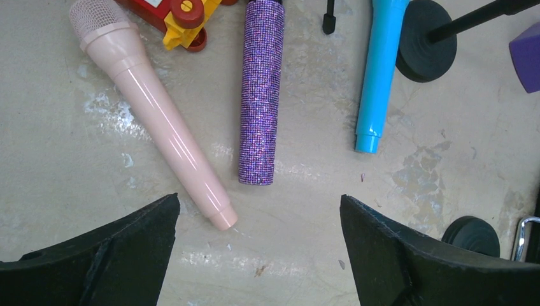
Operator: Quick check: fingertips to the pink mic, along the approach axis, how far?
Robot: approximately 13.6 cm
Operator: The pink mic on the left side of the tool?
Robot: yes
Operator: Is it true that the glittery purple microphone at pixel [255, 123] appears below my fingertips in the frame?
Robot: no
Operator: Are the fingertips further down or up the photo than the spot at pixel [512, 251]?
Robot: up
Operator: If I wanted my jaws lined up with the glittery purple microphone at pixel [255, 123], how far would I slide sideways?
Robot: left by 1.0 cm
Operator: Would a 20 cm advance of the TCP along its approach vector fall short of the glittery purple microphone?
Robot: no
